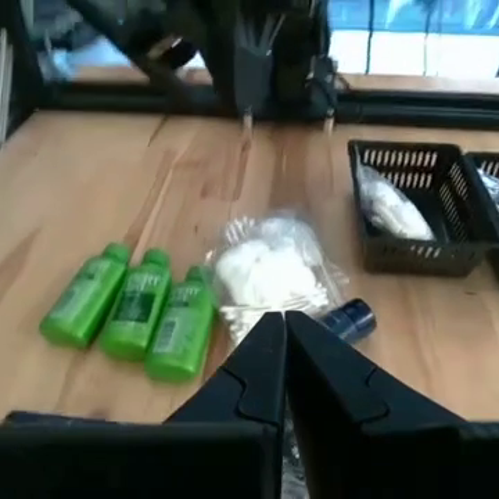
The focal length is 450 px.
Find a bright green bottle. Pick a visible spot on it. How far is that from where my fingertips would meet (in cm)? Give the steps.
Where the fingertips would meet: at (291, 325), depth ≈ 10.9 cm
Bright green bottle: at (175, 358), depth ≈ 30.5 cm
Forward = object depth - fingertip depth = 30.5 - 10.9 = 19.6 cm
Right of the fingertips ≈ -6.0 cm
Down from the fingertips ≈ 5.5 cm
Straight-line distance = √(forward² + right² + down²) = √(19.6² + (-6.0)² + 5.5²) = 21.2 cm
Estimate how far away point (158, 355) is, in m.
0.306
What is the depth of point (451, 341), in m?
0.343
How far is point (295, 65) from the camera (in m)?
0.569
